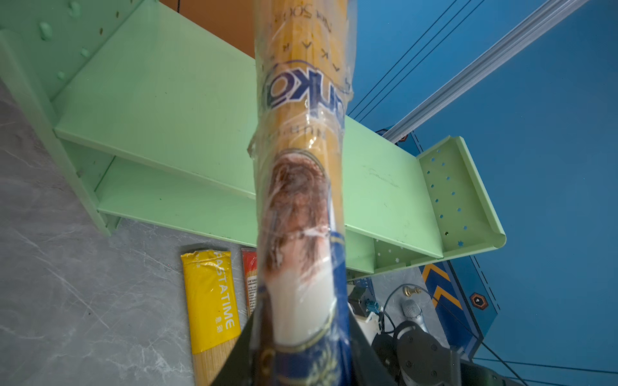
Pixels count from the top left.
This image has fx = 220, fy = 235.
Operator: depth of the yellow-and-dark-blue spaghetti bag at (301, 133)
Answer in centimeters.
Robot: Approx. 8.0 centimetres
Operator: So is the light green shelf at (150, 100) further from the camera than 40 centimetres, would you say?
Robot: No
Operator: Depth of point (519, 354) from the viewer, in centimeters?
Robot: Approx. 59.3 centimetres
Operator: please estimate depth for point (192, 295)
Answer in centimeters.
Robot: Approx. 37.0 centimetres
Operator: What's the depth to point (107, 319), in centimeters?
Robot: Approx. 32.3 centimetres
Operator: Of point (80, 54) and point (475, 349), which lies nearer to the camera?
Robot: Point (80, 54)
